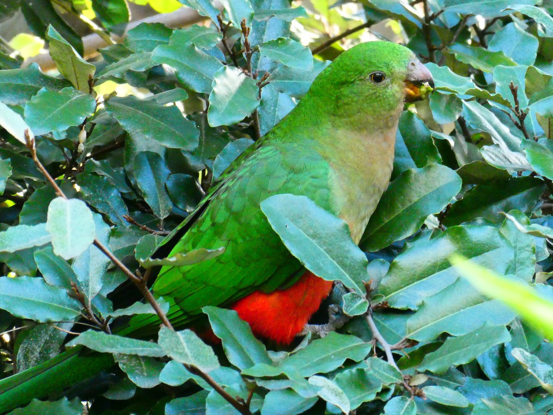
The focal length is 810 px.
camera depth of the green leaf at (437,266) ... 290 millimetres
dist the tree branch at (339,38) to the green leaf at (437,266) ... 182 millimetres
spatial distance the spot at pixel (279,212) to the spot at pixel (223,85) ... 72 millimetres
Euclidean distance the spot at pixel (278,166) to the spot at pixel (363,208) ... 40 millimetres
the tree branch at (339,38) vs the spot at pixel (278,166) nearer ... The spot at pixel (278,166)
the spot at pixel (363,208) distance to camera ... 342 millimetres
